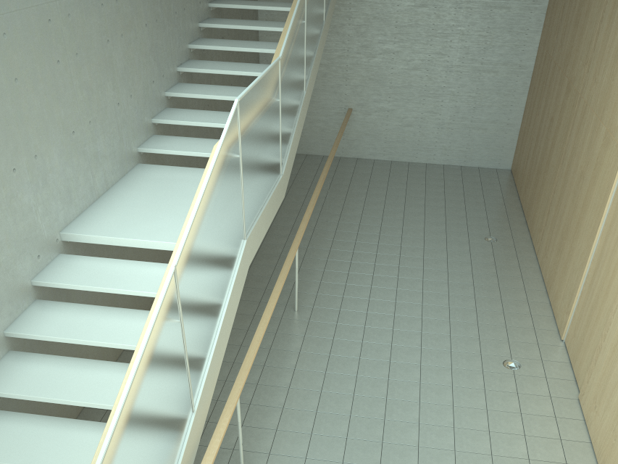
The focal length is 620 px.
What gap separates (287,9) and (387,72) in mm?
3352

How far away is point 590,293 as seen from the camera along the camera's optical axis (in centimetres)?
624

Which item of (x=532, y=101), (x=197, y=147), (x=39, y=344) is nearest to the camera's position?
(x=39, y=344)

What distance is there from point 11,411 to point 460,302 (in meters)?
5.16

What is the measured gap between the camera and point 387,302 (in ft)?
24.8

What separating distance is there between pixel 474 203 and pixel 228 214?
6880 mm

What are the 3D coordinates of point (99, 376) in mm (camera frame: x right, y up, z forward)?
(-1472, -982, 4239)

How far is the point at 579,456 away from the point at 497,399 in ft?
3.20

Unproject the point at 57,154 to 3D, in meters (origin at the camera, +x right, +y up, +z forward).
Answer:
(-1.99, 0.58, 5.30)

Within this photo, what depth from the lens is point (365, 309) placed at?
7.38m

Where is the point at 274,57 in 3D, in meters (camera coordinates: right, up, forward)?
(-0.32, 1.57, 6.60)

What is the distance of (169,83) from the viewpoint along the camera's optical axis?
779 centimetres

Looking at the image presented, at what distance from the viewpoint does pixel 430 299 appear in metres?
7.64

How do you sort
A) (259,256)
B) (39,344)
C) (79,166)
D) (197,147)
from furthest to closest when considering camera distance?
1. (259,256)
2. (197,147)
3. (79,166)
4. (39,344)

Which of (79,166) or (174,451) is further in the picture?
(79,166)

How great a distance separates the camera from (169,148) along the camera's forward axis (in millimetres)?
6887

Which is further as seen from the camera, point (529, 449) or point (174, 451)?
point (529, 449)

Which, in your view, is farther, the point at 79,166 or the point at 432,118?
the point at 432,118

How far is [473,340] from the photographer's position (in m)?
6.81

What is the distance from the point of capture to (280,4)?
9.23 meters

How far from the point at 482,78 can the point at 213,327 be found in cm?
888

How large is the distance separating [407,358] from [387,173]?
5.85m

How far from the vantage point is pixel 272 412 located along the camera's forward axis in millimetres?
5580
